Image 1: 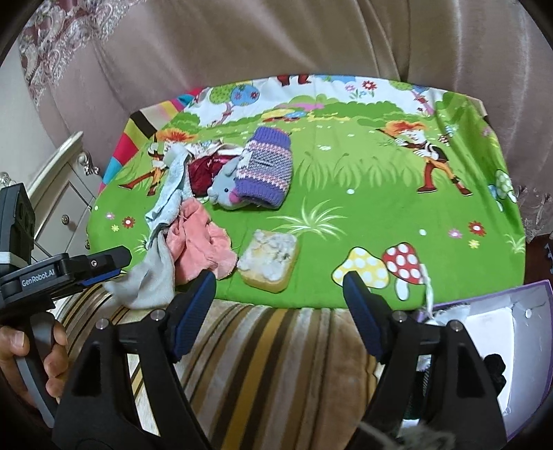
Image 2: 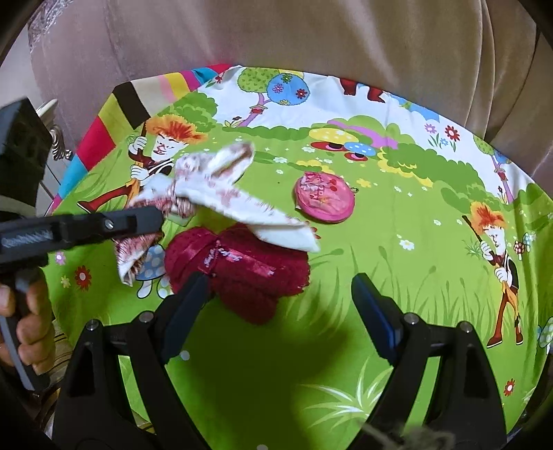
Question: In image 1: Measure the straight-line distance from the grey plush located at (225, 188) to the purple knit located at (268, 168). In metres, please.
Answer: 0.069 m

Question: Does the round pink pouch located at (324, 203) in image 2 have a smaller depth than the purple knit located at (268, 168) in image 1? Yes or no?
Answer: yes

